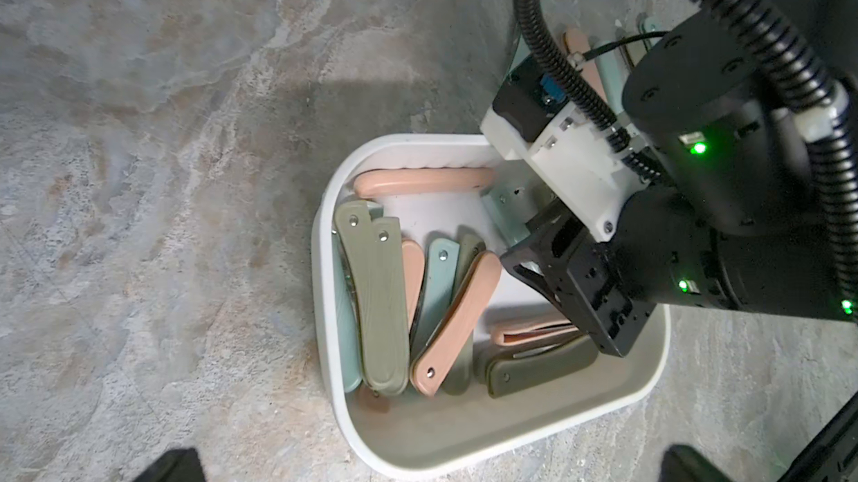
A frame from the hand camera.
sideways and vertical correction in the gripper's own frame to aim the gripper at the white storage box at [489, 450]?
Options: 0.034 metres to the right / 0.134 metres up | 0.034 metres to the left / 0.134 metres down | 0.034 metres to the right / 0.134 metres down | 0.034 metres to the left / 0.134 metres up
0.034 metres to the right / 0.134 metres down

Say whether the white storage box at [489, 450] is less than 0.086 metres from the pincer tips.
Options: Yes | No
No

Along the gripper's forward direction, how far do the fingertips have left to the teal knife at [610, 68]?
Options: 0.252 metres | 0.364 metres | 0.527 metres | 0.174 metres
0.364 metres

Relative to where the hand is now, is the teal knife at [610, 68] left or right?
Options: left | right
right

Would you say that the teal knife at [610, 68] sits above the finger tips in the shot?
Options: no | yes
yes

